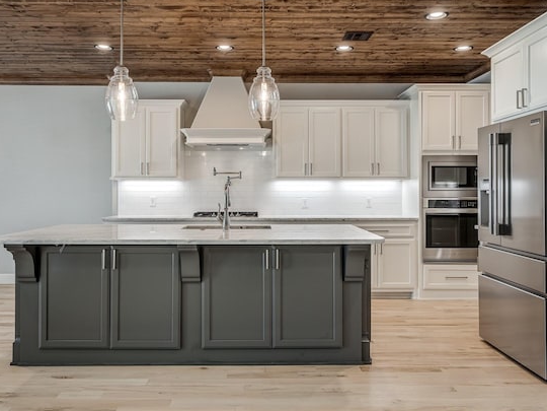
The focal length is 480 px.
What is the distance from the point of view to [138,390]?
297 centimetres

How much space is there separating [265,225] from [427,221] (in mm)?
2222

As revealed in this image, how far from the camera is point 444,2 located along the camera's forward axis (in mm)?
3665

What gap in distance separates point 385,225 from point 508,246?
216 cm

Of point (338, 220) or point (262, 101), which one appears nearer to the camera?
point (262, 101)

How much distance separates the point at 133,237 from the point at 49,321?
2.76 ft

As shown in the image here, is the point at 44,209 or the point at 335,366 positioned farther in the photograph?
the point at 44,209

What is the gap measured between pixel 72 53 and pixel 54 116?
1424 mm

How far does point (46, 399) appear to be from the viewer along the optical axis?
2.85m

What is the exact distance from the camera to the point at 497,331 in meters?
3.64

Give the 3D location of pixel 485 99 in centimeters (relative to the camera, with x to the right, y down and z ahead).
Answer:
(244, -121, 549)

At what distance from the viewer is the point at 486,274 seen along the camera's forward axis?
151 inches

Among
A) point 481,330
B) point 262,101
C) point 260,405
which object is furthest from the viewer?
point 481,330

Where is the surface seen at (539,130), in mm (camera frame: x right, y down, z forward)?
(1687, -476, 3040)

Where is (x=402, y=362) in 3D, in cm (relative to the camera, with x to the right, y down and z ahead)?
(93, 112, 348)

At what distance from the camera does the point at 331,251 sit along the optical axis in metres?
3.37

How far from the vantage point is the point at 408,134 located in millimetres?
5801

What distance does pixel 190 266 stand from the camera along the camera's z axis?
333cm

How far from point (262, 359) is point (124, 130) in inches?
137

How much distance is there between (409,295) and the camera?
5.66m

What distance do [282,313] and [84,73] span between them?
13.8 feet

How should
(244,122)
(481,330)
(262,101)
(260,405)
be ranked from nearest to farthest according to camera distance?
(260,405) → (262,101) → (481,330) → (244,122)

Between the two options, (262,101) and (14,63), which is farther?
(14,63)
